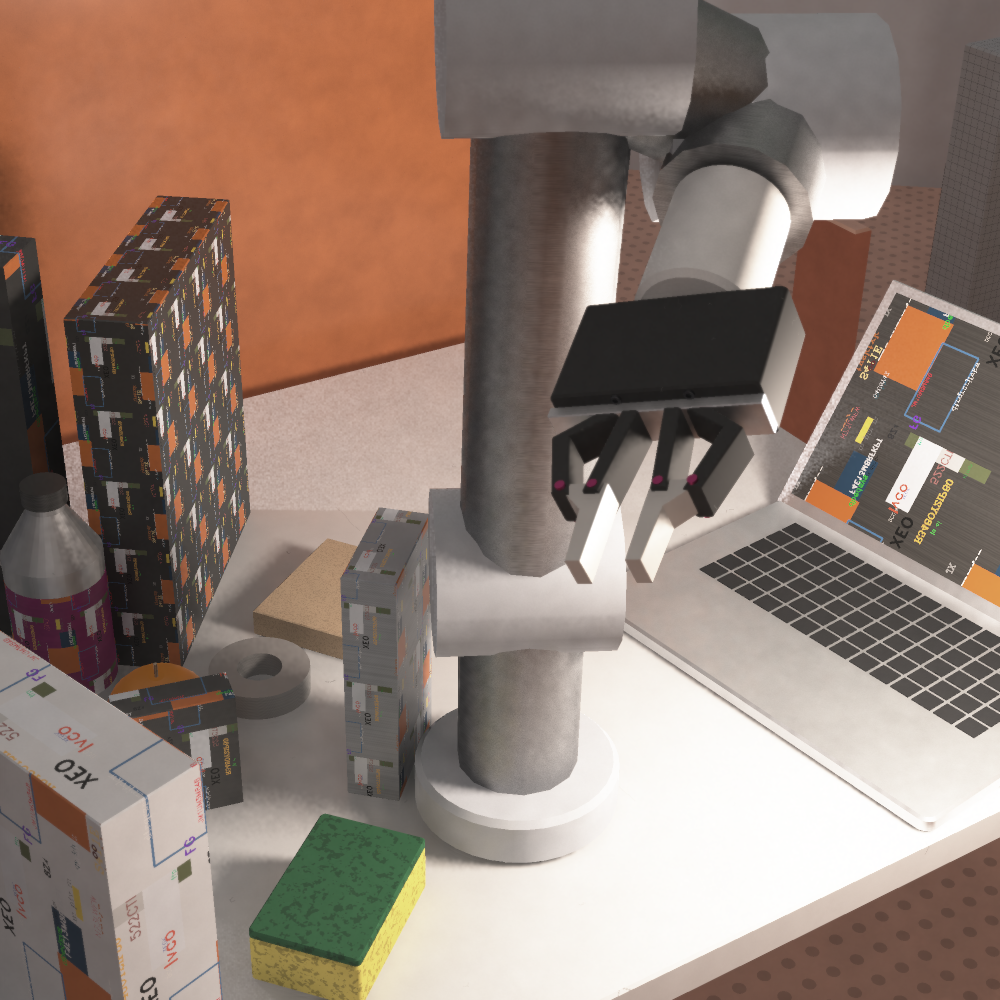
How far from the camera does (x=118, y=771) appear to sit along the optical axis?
0.794 meters

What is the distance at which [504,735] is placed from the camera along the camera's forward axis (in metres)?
1.045

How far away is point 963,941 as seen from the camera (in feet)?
6.236

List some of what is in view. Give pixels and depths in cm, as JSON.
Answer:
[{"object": "sponge", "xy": [338, 909], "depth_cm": 97.5}, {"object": "box", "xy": [386, 652], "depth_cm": 105.2}]

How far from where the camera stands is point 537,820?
3.442ft

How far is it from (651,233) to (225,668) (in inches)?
102.08

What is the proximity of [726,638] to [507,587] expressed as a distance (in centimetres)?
32.7

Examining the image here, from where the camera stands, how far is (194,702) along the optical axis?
1058mm

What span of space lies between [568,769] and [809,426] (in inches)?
67.31

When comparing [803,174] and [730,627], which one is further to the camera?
[730,627]

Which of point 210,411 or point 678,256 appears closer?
point 678,256

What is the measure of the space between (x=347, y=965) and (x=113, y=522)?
0.375 m

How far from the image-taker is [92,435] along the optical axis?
44.63 inches

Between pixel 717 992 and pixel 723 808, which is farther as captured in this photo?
pixel 717 992

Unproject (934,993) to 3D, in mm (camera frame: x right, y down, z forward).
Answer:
(469, 532, 1835)

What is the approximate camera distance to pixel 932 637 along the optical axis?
126.0 centimetres

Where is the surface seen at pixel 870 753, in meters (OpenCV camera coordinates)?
(0.249, 0.171, 1.146)

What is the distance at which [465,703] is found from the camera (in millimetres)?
1057
